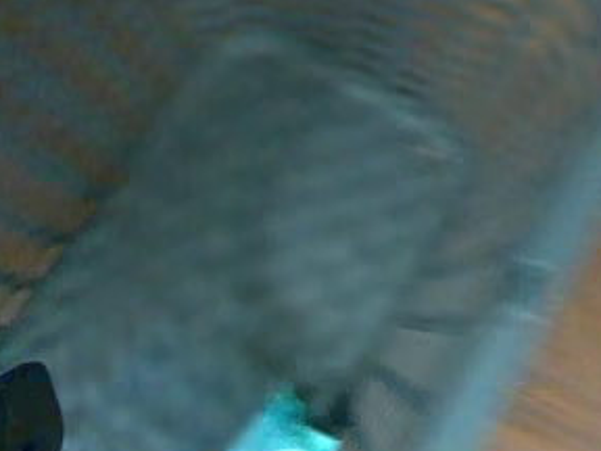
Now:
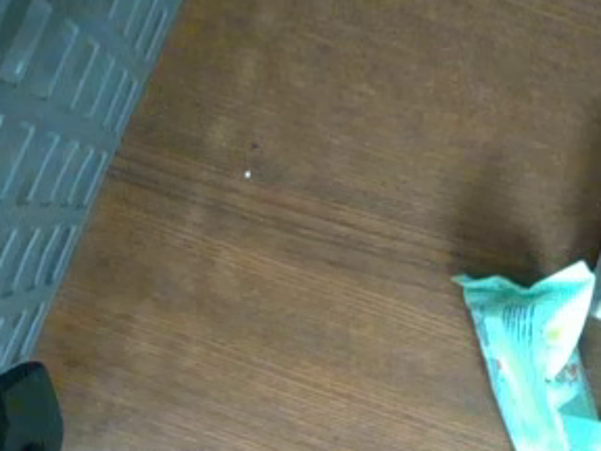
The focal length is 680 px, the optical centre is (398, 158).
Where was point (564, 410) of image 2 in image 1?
out of view
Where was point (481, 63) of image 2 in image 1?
out of view
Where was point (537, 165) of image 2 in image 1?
out of view
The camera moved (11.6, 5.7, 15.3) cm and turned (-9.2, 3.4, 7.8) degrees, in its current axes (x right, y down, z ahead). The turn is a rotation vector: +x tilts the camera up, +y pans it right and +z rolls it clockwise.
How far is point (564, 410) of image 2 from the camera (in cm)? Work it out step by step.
Match in image 1: out of view, so can't triangulate
Estimated depth: about 32.3 cm
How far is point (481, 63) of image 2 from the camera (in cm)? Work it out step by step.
Match in image 1: out of view, so can't triangulate
Estimated depth: about 38.1 cm
